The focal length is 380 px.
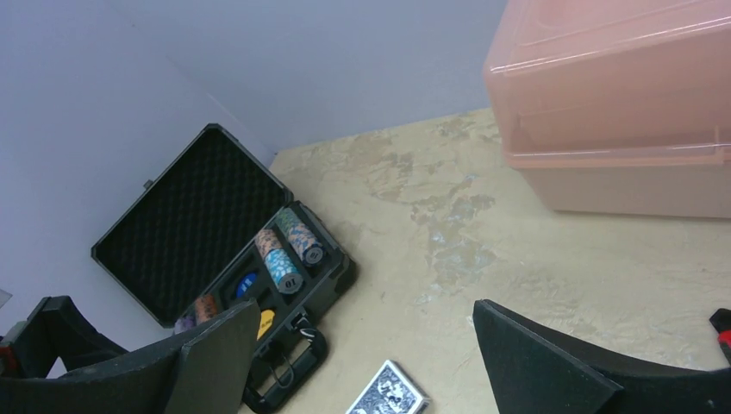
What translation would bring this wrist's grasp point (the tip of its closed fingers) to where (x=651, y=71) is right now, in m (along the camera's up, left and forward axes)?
(0.132, -0.192, 0.105)

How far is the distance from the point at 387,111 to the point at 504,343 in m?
0.628

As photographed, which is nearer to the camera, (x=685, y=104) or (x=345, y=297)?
(x=685, y=104)

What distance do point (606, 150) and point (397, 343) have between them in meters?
0.305

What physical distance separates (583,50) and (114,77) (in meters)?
0.796

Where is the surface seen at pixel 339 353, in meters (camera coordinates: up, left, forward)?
(-0.189, 0.044, 0.498)

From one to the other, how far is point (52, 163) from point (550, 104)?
77.1cm

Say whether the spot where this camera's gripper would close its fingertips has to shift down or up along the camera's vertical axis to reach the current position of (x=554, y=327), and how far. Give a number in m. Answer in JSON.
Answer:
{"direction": "down", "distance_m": 0.078}

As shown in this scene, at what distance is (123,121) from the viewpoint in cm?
71.9

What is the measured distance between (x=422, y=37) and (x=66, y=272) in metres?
0.713

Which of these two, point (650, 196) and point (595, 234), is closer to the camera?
point (650, 196)

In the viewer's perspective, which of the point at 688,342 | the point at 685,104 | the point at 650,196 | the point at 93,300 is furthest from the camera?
the point at 93,300

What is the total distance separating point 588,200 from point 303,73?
0.528 m

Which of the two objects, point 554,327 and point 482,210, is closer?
point 554,327

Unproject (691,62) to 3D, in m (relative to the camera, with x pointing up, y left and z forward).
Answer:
(0.095, -0.204, 0.236)

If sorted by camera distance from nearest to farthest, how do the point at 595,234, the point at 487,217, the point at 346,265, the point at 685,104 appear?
the point at 685,104, the point at 595,234, the point at 487,217, the point at 346,265

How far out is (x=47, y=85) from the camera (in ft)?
2.077

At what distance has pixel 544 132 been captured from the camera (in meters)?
0.338

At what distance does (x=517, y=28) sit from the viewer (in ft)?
1.026

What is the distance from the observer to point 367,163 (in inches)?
27.66

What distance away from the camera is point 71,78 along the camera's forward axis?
25.86 inches

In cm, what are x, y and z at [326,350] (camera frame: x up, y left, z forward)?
(-18.6, 6.2, 50.1)

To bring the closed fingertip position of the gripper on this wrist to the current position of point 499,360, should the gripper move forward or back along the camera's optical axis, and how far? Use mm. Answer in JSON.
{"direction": "back", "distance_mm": 31}

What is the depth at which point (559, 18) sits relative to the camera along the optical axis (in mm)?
292

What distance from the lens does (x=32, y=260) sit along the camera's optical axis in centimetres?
61.3

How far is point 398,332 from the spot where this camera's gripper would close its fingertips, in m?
0.341

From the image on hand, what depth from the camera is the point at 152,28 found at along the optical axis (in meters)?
0.727
